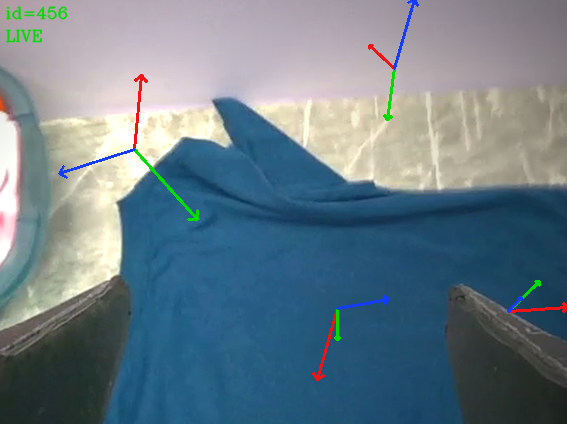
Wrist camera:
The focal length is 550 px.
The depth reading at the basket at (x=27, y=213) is 0.420 m.
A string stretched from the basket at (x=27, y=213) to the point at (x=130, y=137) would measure 0.169 m.
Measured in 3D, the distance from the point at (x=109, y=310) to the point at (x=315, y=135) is 0.485 m.
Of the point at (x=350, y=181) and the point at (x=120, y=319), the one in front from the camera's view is the point at (x=120, y=319).
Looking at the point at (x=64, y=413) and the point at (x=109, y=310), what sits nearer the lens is the point at (x=64, y=413).
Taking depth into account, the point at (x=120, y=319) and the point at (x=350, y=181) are 0.454 m apart.
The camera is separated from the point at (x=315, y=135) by 0.602 m.
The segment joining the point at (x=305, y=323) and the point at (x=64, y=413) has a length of 0.388 m.
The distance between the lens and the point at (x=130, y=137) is 0.566 m.
